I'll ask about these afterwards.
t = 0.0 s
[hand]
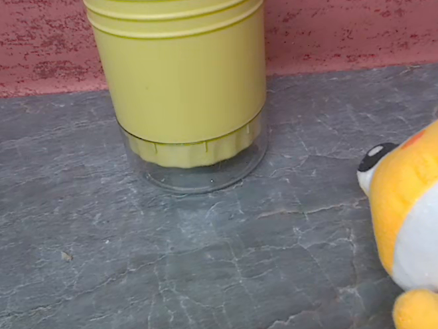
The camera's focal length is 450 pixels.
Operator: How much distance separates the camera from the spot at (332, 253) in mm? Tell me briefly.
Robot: 269mm, roughly.
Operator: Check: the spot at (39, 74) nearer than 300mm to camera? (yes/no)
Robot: no
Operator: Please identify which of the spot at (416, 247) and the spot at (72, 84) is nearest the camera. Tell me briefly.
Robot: Looks like the spot at (416, 247).
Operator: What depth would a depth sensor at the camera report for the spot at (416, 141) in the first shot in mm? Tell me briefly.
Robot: The spot at (416, 141) in the first shot sits about 221mm away.
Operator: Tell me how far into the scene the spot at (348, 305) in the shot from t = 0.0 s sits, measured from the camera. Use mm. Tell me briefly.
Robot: Looks like 241mm.
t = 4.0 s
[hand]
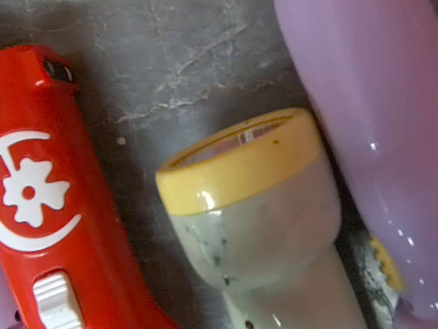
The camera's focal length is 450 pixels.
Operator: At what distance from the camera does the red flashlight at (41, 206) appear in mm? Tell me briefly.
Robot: It's roughly 132mm from the lens.
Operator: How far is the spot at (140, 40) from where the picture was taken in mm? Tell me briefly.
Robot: The camera is 149mm from the spot at (140, 40).
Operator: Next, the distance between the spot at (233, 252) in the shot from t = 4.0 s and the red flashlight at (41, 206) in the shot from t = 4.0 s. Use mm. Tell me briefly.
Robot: Best guess: 60mm.
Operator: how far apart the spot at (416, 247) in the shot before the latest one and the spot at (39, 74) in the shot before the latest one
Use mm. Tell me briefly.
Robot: approx 419mm
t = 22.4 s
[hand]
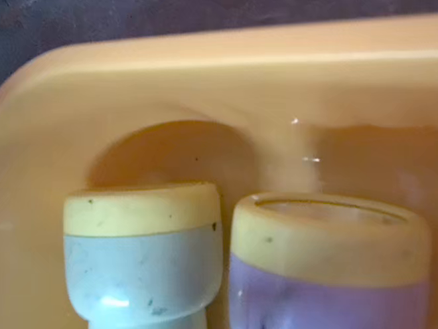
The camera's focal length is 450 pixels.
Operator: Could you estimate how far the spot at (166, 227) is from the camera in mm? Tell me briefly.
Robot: That's 118mm.
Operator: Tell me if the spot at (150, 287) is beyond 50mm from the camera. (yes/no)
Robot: yes
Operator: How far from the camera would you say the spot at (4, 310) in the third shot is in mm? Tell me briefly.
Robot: Somewhere near 139mm.
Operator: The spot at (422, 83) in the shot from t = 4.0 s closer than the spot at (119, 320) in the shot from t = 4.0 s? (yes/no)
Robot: yes
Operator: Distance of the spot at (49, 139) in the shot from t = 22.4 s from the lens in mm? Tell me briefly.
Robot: 127mm.
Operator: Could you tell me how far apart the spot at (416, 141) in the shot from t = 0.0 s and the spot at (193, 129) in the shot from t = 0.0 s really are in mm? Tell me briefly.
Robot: Close to 133mm.
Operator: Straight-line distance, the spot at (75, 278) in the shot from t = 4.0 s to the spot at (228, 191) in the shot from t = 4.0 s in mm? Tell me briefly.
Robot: The distance is about 58mm.
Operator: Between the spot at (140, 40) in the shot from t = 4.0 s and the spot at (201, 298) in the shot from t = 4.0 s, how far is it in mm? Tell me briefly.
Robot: Estimated: 86mm.
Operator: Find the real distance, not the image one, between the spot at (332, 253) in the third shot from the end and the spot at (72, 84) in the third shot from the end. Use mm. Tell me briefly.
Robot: Approximately 340mm.
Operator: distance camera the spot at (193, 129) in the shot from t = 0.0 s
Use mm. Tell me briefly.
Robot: 285mm, roughly.
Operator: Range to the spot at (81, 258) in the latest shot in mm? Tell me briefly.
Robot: The camera is 122mm from the spot at (81, 258) in the latest shot.
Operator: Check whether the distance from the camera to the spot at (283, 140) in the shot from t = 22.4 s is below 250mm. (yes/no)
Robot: yes
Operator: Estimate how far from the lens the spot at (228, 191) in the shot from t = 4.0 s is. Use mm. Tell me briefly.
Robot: Approximately 104mm.
